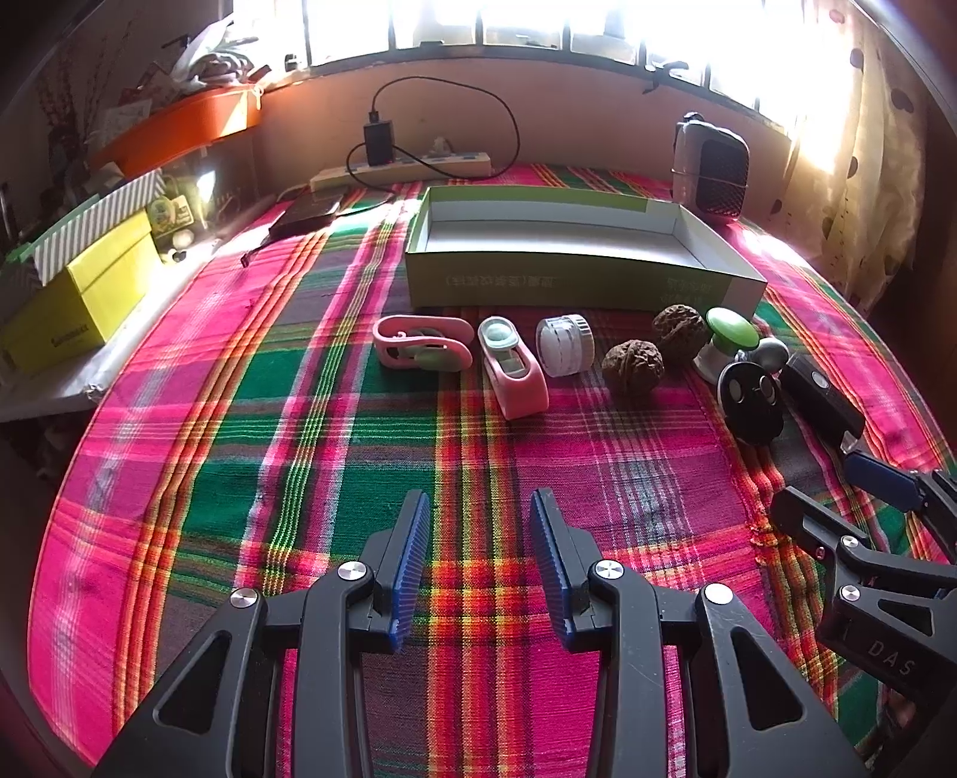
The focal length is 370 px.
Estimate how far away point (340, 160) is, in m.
0.49
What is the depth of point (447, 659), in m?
0.09
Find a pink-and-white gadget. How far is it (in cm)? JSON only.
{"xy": [512, 367], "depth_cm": 14.6}
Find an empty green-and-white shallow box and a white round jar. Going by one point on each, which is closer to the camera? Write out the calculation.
Empty green-and-white shallow box: at (574, 280), depth ≈ 19.6 cm
White round jar: at (563, 345), depth ≈ 15.5 cm
Comparison: 15.5 < 19.6
Closer to the camera: white round jar
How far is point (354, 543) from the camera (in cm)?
11.9
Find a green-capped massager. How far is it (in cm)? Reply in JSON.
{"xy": [731, 334], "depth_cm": 15.2}
